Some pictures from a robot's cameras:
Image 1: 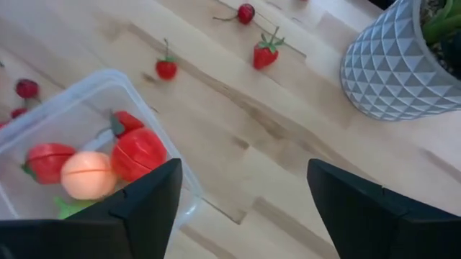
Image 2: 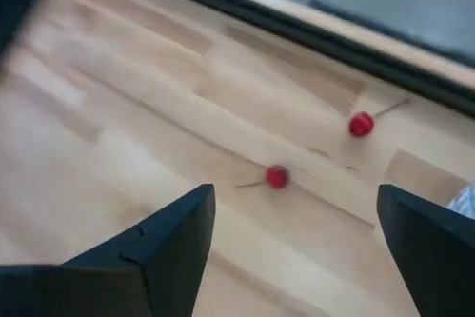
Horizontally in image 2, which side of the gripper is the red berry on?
right
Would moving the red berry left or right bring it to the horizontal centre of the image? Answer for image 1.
right
